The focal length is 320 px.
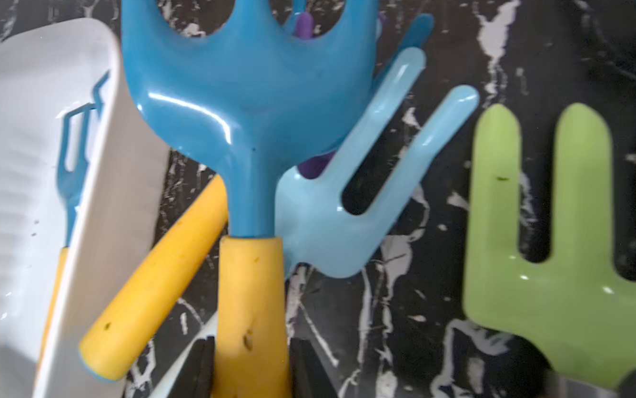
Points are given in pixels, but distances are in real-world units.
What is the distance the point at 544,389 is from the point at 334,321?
78mm

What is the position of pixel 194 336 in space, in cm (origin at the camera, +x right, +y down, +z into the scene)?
(-7.3, 7.5, 18.3)

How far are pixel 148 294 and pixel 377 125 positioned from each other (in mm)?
129

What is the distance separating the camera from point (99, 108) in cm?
23.0

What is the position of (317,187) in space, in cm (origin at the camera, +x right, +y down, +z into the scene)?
(-0.2, -0.5, 14.9)

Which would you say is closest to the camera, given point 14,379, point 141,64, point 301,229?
point 141,64

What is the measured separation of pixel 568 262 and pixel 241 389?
13.2 cm

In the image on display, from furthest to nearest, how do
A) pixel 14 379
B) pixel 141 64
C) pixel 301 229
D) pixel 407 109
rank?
pixel 14 379 > pixel 407 109 > pixel 301 229 > pixel 141 64

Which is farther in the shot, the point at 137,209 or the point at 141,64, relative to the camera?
the point at 137,209

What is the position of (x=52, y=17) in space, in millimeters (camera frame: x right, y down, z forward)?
(-288, -185, 287)

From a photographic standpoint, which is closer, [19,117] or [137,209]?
[137,209]

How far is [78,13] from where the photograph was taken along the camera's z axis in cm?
27.5

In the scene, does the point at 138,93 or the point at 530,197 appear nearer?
the point at 138,93

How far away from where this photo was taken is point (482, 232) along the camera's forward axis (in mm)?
151

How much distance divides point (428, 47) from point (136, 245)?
195 mm

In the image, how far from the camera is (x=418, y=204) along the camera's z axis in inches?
6.54

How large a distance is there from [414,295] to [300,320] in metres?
0.055

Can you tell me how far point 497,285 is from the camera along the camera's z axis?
0.146 m

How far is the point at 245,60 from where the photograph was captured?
84 mm

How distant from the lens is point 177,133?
0.082m

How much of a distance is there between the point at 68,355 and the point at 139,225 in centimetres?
7.0

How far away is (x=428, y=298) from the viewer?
0.158 metres

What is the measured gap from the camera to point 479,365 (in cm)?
15.0
